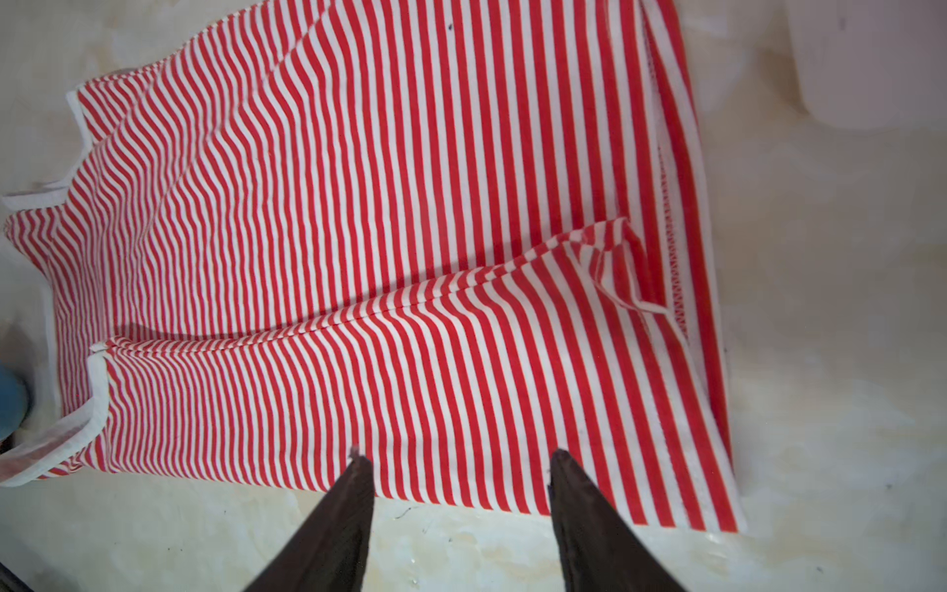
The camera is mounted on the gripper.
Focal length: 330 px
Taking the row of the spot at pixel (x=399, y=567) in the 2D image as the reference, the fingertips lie above it.
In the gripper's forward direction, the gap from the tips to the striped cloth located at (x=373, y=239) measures 12 centimeters.
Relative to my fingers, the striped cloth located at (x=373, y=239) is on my left.
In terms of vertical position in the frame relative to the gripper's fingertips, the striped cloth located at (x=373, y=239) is further up.
